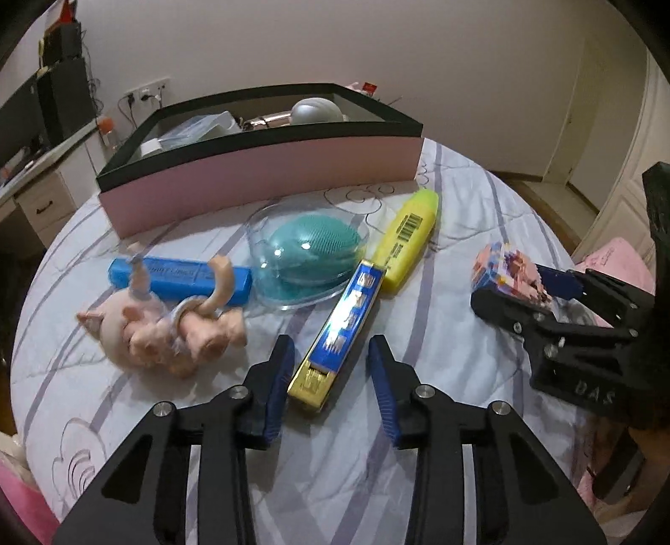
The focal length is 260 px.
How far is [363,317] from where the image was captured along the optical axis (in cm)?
11.6

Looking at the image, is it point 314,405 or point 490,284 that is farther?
point 490,284

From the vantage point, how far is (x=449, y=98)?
52.23 inches

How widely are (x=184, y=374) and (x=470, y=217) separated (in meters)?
0.234

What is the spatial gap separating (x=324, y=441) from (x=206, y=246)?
138mm

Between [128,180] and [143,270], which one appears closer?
[143,270]

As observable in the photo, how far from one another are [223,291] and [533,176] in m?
3.239

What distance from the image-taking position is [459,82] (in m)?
1.235

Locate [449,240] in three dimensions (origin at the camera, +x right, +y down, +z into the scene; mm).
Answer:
(85, -23, 179)

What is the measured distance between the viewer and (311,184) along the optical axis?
205 mm

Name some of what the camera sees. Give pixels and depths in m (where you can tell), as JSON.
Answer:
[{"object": "blue box", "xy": [179, 278], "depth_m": 0.125}, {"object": "yellow highlighter", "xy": [409, 238], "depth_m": 0.160}, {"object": "clear dome", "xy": [308, 255]}]

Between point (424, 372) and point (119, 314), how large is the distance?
0.460 feet

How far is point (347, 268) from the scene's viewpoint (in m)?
0.137

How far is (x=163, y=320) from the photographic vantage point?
0.279 feet

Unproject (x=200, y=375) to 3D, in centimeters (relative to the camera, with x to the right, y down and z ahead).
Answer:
(-6.2, 4.8, 10.3)

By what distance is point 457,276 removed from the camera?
6.15 inches

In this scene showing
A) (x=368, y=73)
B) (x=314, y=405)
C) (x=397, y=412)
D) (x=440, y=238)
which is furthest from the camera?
(x=368, y=73)

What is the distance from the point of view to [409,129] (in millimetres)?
197
